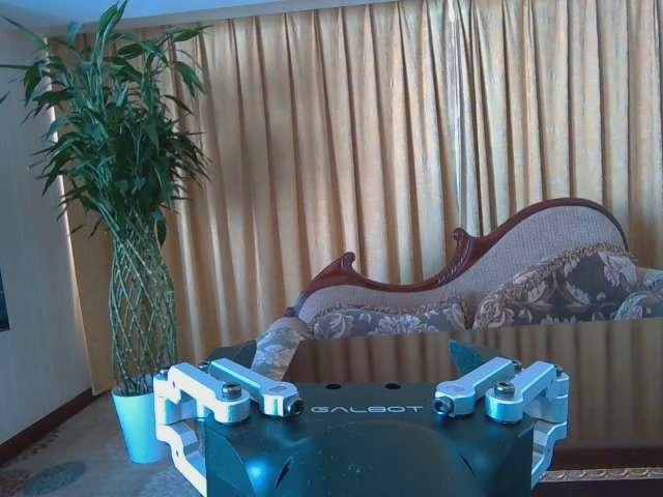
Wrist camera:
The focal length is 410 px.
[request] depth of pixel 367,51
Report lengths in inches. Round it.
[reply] 98 inches
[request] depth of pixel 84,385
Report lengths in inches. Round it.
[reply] 105 inches
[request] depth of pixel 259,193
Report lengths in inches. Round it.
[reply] 102 inches
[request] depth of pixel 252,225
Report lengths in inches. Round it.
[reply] 103 inches
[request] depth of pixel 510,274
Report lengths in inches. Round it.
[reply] 76 inches
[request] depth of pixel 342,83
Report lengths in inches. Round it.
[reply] 99 inches
